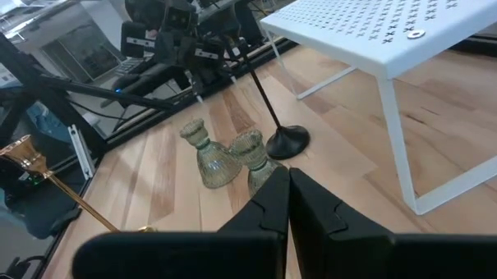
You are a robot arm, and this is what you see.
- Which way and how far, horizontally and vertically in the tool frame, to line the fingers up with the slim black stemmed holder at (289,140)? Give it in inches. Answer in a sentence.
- The gripper should go 1.1 inches right and 3.6 inches down.
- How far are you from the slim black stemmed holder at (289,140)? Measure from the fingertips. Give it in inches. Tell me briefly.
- Approximately 10.9 inches.
